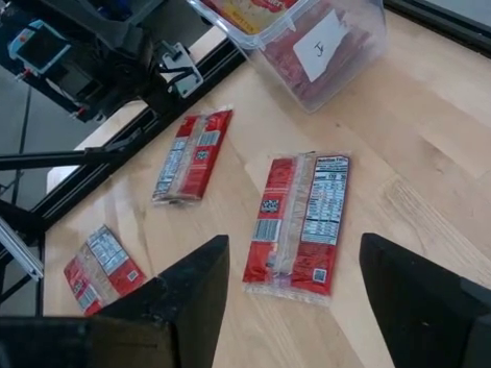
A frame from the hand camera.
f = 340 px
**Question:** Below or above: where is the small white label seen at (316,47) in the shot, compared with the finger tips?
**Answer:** above

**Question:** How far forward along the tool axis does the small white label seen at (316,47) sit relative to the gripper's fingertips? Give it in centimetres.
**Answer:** 32.0

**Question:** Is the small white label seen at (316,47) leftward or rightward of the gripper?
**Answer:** right

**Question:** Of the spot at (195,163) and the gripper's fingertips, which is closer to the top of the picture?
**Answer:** the spot at (195,163)

